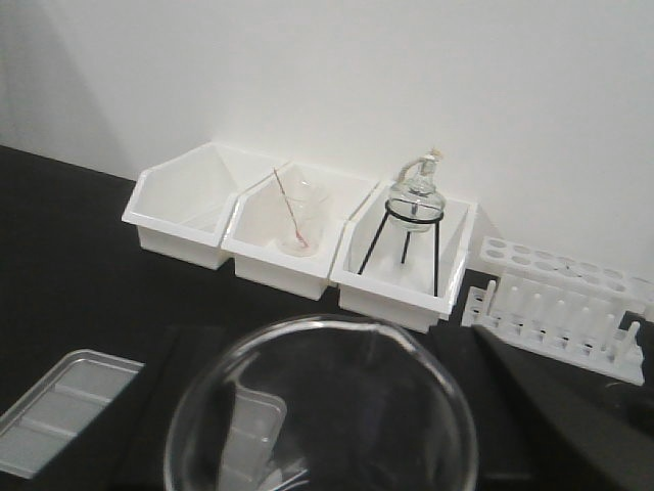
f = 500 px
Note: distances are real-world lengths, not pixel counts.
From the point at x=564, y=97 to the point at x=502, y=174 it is 5.1 inches.
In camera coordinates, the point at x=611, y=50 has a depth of 25.1 inches.
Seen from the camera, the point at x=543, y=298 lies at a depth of 25.3 inches.
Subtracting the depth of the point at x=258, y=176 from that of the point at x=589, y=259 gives -4.4 inches.
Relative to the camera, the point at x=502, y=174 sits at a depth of 29.2 inches.
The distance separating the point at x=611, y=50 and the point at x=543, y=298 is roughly 12.7 inches.
